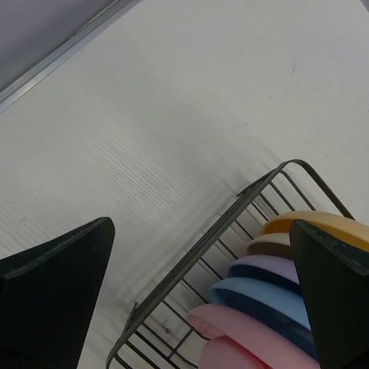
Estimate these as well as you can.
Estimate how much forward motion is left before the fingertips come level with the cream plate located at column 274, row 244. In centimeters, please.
4.7 cm

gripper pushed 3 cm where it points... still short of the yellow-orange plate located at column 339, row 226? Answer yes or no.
Yes

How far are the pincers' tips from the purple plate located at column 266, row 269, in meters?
0.114 m

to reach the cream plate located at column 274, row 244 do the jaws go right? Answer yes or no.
Yes

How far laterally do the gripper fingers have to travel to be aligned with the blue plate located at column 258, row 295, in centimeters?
Right 4.0 cm

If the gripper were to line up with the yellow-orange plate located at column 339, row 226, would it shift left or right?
Right

